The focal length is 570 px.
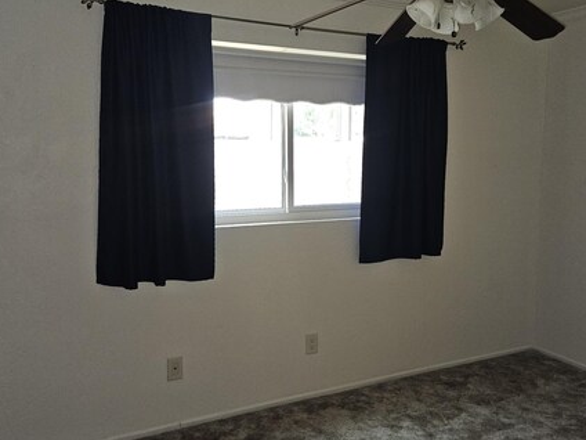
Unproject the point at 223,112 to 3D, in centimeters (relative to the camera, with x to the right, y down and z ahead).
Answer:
(-36, -56, 302)

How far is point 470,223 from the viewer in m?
3.63

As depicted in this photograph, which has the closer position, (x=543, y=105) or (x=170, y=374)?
(x=170, y=374)

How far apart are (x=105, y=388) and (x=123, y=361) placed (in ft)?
0.46

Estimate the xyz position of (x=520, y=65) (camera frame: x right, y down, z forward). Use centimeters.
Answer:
(149, -101, 364)

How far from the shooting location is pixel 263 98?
3016 millimetres

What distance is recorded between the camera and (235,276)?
301 cm

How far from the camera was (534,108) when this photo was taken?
374 centimetres

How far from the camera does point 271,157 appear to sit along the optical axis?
3.16 metres

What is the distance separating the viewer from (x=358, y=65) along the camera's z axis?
3255 millimetres

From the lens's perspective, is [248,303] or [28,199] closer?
[28,199]

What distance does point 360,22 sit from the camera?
3135mm

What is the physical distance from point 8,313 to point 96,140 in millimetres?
835

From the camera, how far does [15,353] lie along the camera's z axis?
2.61m

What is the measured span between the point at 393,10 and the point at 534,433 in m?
2.40

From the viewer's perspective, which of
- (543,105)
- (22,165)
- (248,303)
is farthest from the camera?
(543,105)

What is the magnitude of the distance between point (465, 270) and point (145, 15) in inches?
94.7

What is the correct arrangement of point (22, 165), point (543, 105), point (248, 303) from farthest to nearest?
1. point (543, 105)
2. point (248, 303)
3. point (22, 165)

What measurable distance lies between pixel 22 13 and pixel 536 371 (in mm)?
3421

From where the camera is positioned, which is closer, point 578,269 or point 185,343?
point 185,343

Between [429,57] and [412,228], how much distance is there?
0.99 metres

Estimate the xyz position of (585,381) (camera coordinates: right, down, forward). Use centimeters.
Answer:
(180, 100, 338)

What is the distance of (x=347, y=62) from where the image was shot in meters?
3.22
